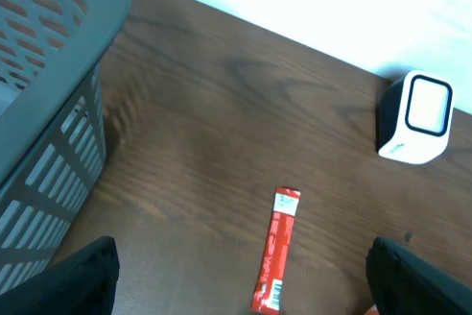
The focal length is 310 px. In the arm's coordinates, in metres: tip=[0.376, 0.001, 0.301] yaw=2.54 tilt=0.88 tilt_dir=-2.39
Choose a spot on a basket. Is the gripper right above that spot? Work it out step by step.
Basket: at (27, 22)
Where the gripper would land: (175, 268)
Offset right in the picture ≈ -0.145 m
Offset up in the picture ≈ 0.177 m
Picture right, in the arm's axes = (cos(yaw), sin(yaw)) = (cos(2.54), sin(2.54)) = (-0.824, 0.566)
Picture up, in the arm's axes = (-sin(yaw), cos(yaw)) = (-0.566, -0.824)
Move = offset right × picture right + offset up × picture up = -0.145 × (-0.824, 0.566) + 0.177 × (-0.566, -0.824) = (0.019, -0.228) m
Target = tip + move = (0.376, 0.001) + (0.019, -0.228) = (0.395, -0.227) m
Distance to move = √(0.019² + (-0.228)²) = 0.229 m
Lined up (within 0.02 m)? 0.229 ≥ 0.02, so no
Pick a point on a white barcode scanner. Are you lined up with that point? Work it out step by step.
White barcode scanner: at (415, 108)
Where the gripper would land: (175, 268)
Offset right in the picture ≈ 0.320 m
Offset up in the picture ≈ 0.219 m
Picture right, in the arm's axes = (cos(yaw), sin(yaw)) = (cos(2.54), sin(2.54)) = (-0.824, 0.566)
Picture up, in the arm's axes = (-sin(yaw), cos(yaw)) = (-0.566, -0.824)
Move = offset right × picture right + offset up × picture up = 0.320 × (-0.824, 0.566) + 0.219 × (-0.566, -0.824) = (-0.388, 0.001) m
Target = tip + move = (0.376, 0.001) + (-0.388, 0.001) = (-0.012, 0.002) m
Distance to move = √((-0.388)² + 0.001²) = 0.388 m
Lined up (within 0.02 m)? 0.388 ≥ 0.02, so no
